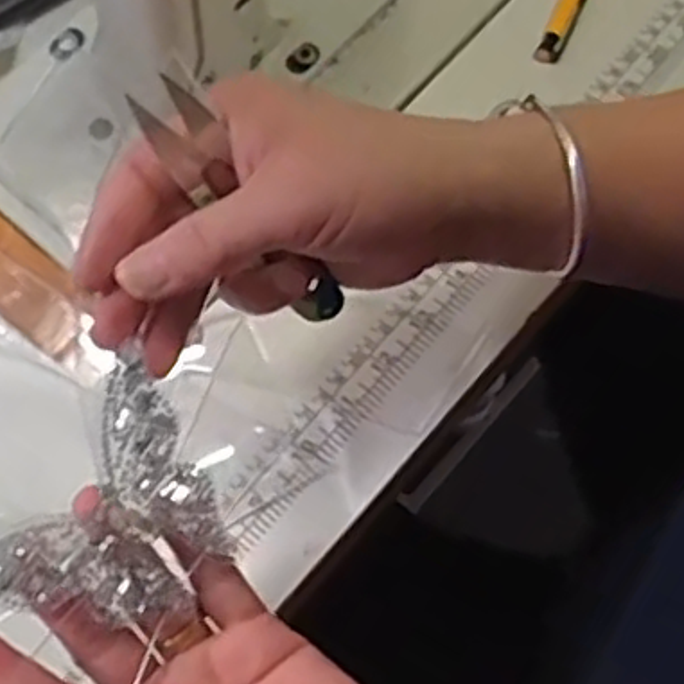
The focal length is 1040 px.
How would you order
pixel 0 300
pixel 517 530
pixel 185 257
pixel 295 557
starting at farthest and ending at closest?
pixel 517 530 > pixel 0 300 > pixel 295 557 > pixel 185 257

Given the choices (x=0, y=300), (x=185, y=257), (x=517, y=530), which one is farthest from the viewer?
(x=517, y=530)

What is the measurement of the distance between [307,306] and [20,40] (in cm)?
22.6

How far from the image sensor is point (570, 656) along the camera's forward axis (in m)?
0.466

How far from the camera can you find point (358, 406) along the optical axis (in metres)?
0.445

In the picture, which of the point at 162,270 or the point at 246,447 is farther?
the point at 246,447

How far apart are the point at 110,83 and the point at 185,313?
0.613 ft

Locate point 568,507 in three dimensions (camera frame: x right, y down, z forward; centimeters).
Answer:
(14.4, 10.5, 65.4)

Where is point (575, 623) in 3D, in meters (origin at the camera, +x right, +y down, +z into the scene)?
(0.111, 0.134, 0.489)

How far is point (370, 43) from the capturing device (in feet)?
1.672

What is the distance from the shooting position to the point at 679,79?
492 mm

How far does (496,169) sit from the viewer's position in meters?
0.325

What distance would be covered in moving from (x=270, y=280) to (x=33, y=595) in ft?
0.397

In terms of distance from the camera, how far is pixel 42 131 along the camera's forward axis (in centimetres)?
48.0

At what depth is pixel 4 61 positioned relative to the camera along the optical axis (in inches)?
19.28

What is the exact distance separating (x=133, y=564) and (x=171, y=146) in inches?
5.09

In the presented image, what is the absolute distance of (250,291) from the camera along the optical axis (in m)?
0.347

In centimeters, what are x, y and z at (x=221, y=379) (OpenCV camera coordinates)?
(-5.1, 1.6, 44.5)

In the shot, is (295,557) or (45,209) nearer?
(295,557)

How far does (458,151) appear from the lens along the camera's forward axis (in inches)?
12.82

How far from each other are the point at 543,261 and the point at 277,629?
0.157m

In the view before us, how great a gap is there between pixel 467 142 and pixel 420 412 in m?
0.146
